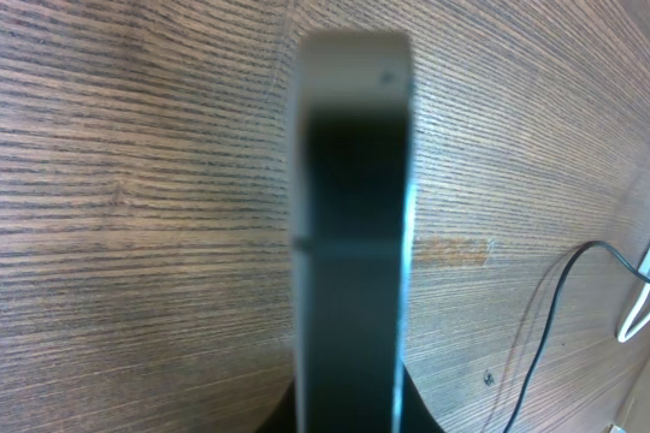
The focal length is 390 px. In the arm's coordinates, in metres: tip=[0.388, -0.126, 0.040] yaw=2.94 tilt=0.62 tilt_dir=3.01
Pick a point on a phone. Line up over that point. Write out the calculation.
Phone: at (354, 241)
Spot straight below the gripper: (260, 261)
Gap right in the picture ~ -0.018 m, after correcting for the viewing angle (in raw pixels, the point is right of the landing spot)
Gap up in the picture ~ 0.047 m
Picture right, in the arm's axes = (cos(yaw), sin(yaw)) = (cos(2.94), sin(2.94)) = (-0.980, 0.200)
Picture up, in the arm's axes = (-sin(yaw), cos(yaw)) = (-0.200, -0.980)
Move = gap right * picture right + gap up * picture up = -0.018 * (-0.980, 0.200) + 0.047 * (-0.200, -0.980) = (0.008, -0.050) m
Goal = tip + move = (0.388, -0.126) + (0.008, -0.050) = (0.396, -0.176) m
Distance to move = sqrt(0.008**2 + (-0.050)**2) = 0.051 m
Lined up to begin with (within 0.02 m)? 0.051 >= 0.02, so no
